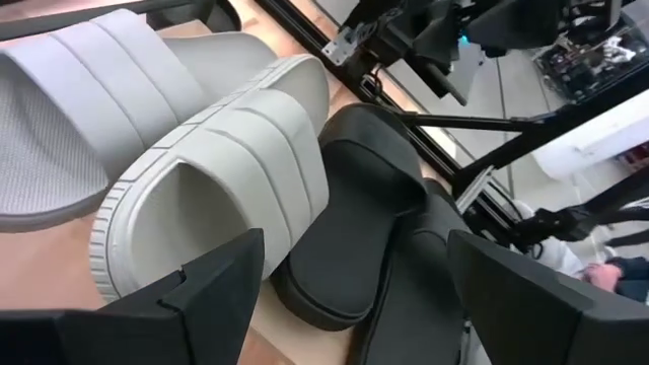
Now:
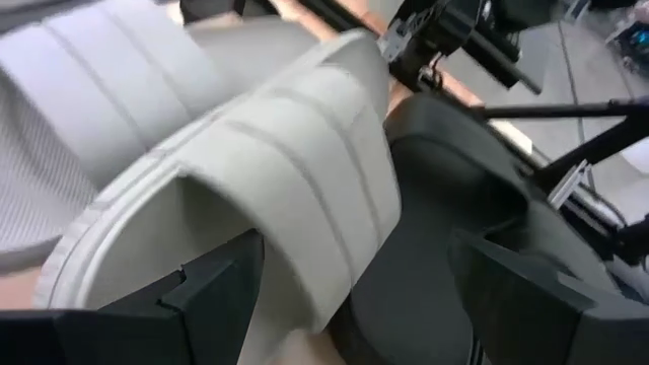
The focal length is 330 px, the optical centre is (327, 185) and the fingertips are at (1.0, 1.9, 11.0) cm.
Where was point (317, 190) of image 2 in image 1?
[272, 181]
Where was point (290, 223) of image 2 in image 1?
[254, 202]
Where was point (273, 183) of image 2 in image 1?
[241, 175]
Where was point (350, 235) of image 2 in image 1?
[291, 213]
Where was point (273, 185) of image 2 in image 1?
[241, 176]
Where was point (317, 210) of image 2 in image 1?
[272, 195]
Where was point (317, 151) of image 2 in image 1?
[272, 154]
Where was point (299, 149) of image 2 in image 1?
[258, 153]
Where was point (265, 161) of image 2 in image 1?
[238, 158]
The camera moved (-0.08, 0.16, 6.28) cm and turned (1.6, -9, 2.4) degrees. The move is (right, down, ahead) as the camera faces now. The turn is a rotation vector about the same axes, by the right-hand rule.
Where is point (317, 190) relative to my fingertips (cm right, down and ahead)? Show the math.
Same point in image 1: (272, 181)
Lens distortion: small
Without the rotation = (272, 181) rotated by (-1.6, 9, -2.4) degrees = (324, 191)
Shift in x = 324 - 317 = 7 px, too small to triangulate
Depth: about 12.2 cm
Right of the camera = (x - centre x) * depth / focal length = (317 - 327) * 12.2 / 330 = -0.4 cm
Down from the camera = (y - centre y) * depth / focal length = (190 - 185) * 12.2 / 330 = 0.2 cm
From the fingertips = (right, down, depth) - fingertips = (-0.4, 0.2, 12.2) - (1.0, 1.9, 11.0) = (-1.4, -1.7, 1.2) cm
Is that point where the fingertips would close? no
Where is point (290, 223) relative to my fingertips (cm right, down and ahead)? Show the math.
Same point in image 1: (254, 202)
Lens distortion: small, but there's too little parallax to triangulate reliably
Depth: about 11.3 cm
Right of the camera = (x - centre x) * depth / focal length = (290 - 327) * 11.3 / 330 = -1.3 cm
Down from the camera = (y - centre y) * depth / focal length = (223 - 185) * 11.3 / 330 = 1.3 cm
From the fingertips = (right, down, depth) - fingertips = (-1.3, 1.3, 11.3) - (1.0, 1.9, 11.0) = (-2.3, -0.6, 0.3) cm
Is that point where the fingertips would close? maybe
